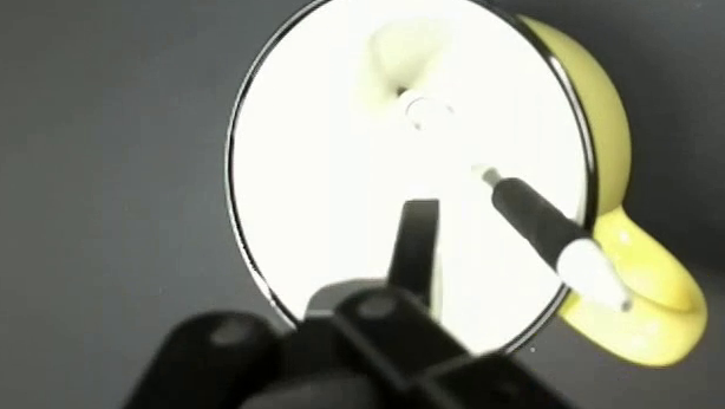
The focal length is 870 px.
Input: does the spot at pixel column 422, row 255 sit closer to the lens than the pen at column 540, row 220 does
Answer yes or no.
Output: yes
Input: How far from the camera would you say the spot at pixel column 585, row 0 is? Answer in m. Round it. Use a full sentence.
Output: The spot at pixel column 585, row 0 lies at roughly 0.26 m from the camera.
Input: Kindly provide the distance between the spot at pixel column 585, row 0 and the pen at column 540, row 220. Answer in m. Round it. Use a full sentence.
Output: Going straight from the spot at pixel column 585, row 0 to the pen at column 540, row 220 covers 0.11 m.
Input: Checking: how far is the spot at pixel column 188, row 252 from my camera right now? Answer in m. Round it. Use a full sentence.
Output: From the viewpoint of this photo, the spot at pixel column 188, row 252 is 0.35 m away.
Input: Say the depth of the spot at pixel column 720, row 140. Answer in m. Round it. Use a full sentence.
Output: The spot at pixel column 720, row 140 lies at roughly 0.25 m from the camera.
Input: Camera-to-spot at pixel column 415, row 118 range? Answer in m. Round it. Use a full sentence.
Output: Along the camera's viewing axis, the spot at pixel column 415, row 118 is 0.28 m out.
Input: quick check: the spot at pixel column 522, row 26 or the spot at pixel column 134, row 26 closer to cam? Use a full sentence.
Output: Between the spot at pixel column 522, row 26 and the spot at pixel column 134, row 26, the one that comes first in depth is the spot at pixel column 522, row 26.
